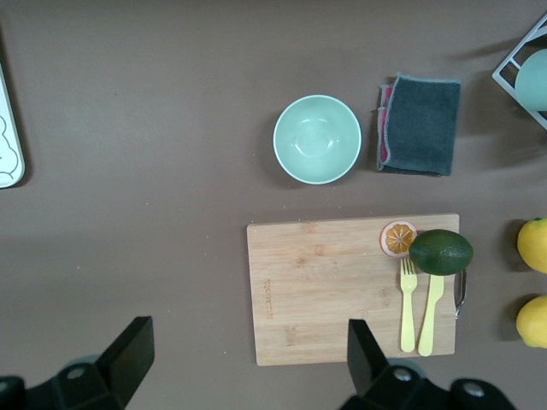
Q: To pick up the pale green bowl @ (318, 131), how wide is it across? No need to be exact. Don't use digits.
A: Twelve centimetres.
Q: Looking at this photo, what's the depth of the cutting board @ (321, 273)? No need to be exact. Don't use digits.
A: Fifty-two centimetres.
